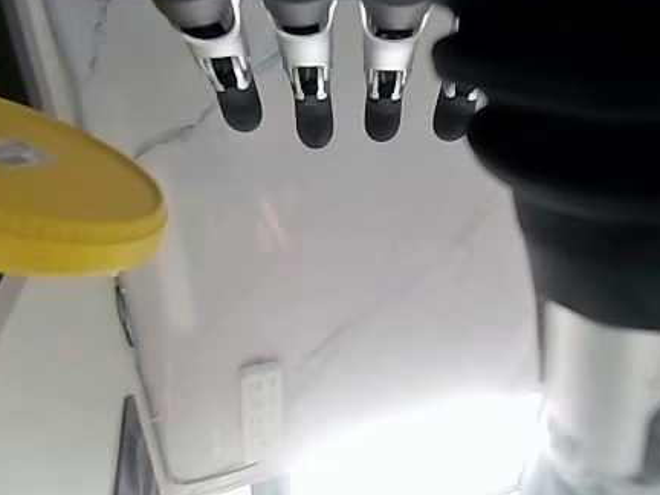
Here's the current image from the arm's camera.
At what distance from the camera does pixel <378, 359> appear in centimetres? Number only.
92.9
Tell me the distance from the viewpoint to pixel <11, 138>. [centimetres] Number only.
33.0
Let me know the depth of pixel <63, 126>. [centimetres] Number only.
39.1
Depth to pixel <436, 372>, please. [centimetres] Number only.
99.5
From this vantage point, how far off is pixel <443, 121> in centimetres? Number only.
15.5
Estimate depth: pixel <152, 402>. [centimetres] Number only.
82.7
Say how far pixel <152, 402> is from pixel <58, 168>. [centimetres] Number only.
59.7
